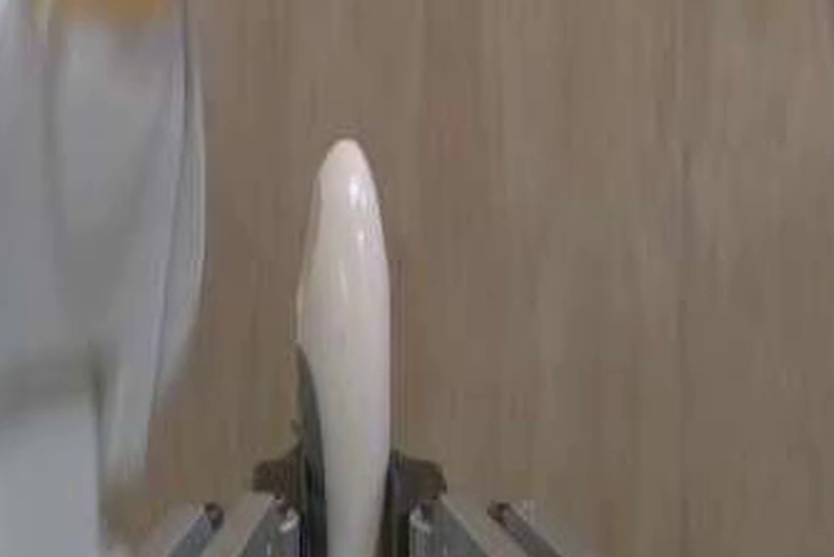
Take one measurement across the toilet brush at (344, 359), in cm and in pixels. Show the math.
Actual span: about 2.2 cm
Edge pixels: (298, 359), (390, 359)
Span in the image = 390 - 298 = 92 px
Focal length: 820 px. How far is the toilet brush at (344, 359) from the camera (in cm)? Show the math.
Depth = focal length * actual span / span in the image = 820 * 2.2 / 92 = 19.6 cm
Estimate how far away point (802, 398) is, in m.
0.46
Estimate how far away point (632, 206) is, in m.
0.49
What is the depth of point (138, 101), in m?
0.30
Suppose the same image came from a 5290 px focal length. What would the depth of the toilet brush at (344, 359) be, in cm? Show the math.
Depth = focal length * actual span / span in the image = 5290 * 2.2 / 92 = 126.5 cm
